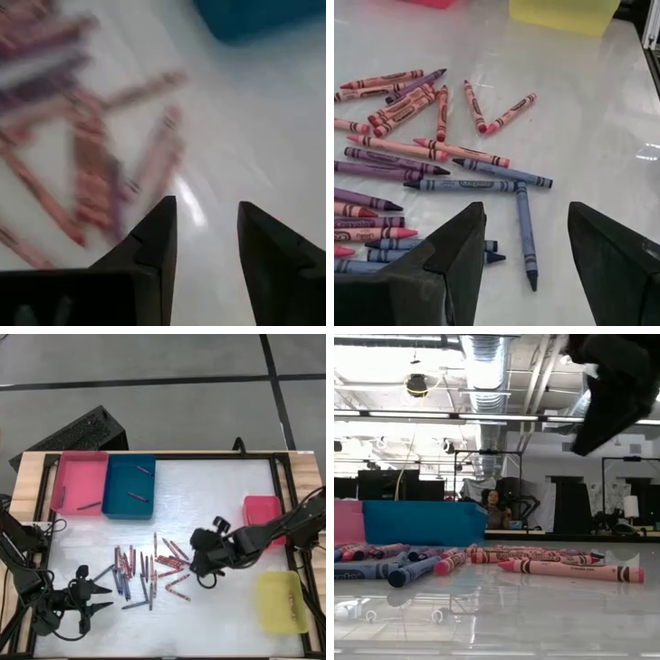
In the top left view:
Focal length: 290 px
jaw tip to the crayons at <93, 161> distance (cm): 14.9
